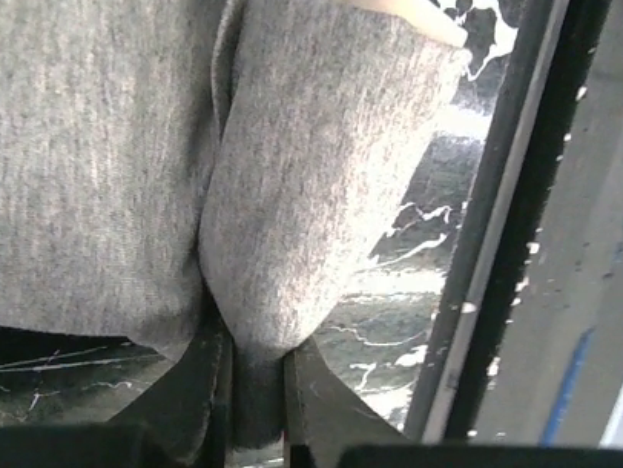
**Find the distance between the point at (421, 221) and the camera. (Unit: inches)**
7.4in

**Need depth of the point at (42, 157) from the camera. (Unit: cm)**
9.9cm

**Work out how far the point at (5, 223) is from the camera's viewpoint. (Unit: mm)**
97mm

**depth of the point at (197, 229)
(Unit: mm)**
126mm

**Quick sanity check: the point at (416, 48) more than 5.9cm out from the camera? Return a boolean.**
true

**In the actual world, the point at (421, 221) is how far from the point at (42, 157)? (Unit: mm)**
120mm

